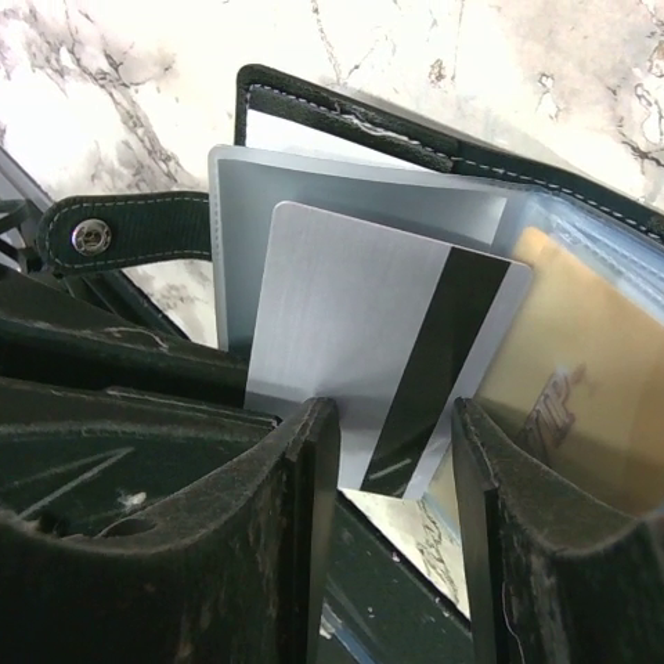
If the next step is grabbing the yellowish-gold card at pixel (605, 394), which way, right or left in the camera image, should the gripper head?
right
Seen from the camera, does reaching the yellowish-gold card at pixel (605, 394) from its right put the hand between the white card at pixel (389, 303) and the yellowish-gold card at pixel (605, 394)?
no
